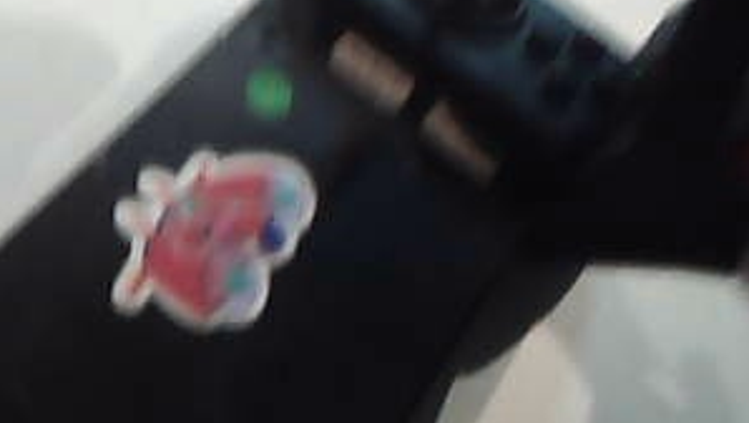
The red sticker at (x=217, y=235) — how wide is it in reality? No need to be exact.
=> Roughly 0.04 meters.
